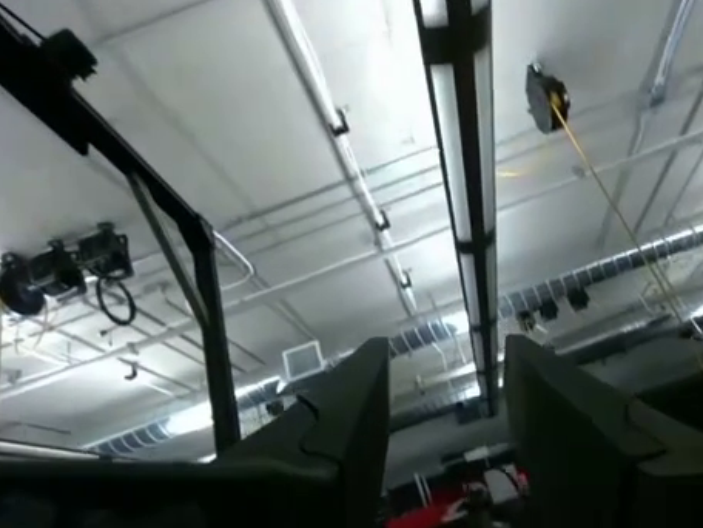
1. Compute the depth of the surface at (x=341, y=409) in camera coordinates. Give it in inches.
Maybe 3 in.
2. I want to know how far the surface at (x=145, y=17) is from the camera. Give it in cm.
Close to 222 cm.
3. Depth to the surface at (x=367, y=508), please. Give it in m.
Around 0.08 m.
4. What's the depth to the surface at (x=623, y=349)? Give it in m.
Close to 5.50 m.
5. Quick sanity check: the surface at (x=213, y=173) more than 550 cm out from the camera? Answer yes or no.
no
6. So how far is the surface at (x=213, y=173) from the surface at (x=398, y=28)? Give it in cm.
approx 134 cm
